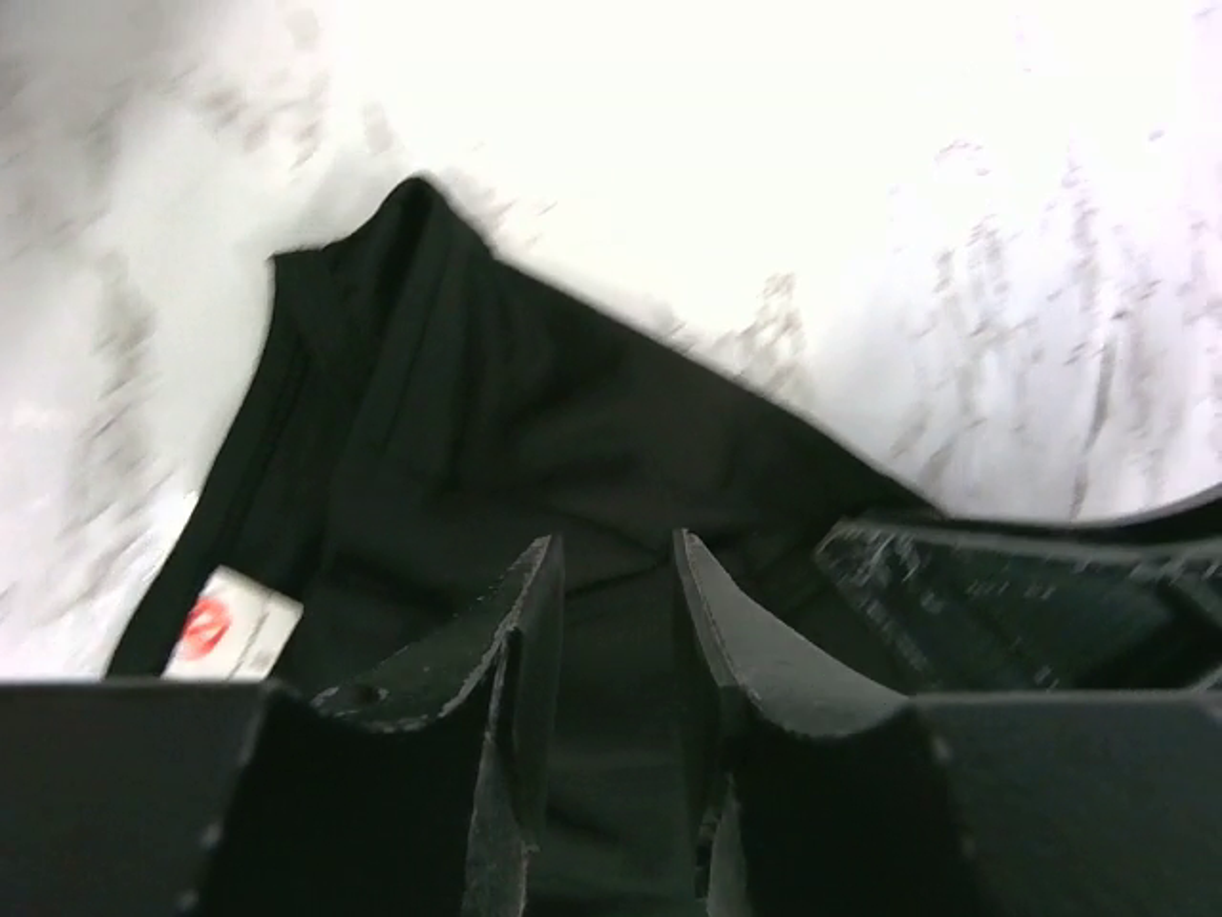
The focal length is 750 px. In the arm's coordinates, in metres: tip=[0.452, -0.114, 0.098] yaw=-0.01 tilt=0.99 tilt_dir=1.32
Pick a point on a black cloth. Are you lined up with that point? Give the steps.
Black cloth: at (443, 411)
Going straight down, the gripper lands at: (525, 541)
Error right in the picture: about -0.025 m
Error up in the picture: about 0.039 m
Picture right, in the arm's axes = (cos(yaw), sin(yaw)) = (cos(-0.01), sin(-0.01)) = (1.000, -0.010)
Picture up, in the arm's axes = (-sin(yaw), cos(yaw)) = (0.010, 1.000)
Move = error right * picture right + error up * picture up = -0.025 * (1.000, -0.010) + 0.039 * (0.010, 1.000) = (-0.025, 0.039) m
Target = tip + move = (0.452, -0.114) + (-0.025, 0.039) = (0.427, -0.075) m
Length of the move = sqrt((-0.025)^2 + 0.039^2) = 0.046 m
Lined up (within 0.02 m)? 0.046 >= 0.02, so no
